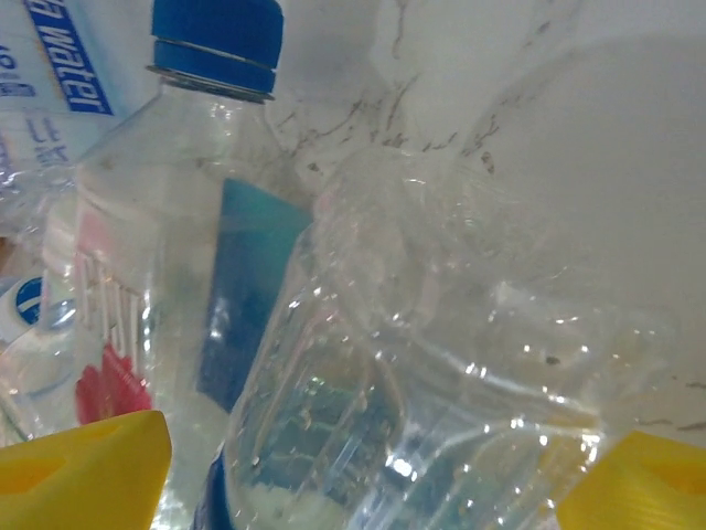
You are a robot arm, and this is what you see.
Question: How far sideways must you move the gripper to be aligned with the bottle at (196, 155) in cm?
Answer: 4.0 centimetres to the left

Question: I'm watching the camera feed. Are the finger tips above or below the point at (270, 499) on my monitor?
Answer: above

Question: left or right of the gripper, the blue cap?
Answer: left

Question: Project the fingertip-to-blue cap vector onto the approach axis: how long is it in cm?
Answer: roughly 3.6 centimetres

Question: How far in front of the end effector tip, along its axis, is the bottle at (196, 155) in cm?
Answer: roughly 3.9 centimetres

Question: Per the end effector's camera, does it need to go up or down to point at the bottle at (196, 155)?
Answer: up

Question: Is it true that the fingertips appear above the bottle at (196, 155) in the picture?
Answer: no

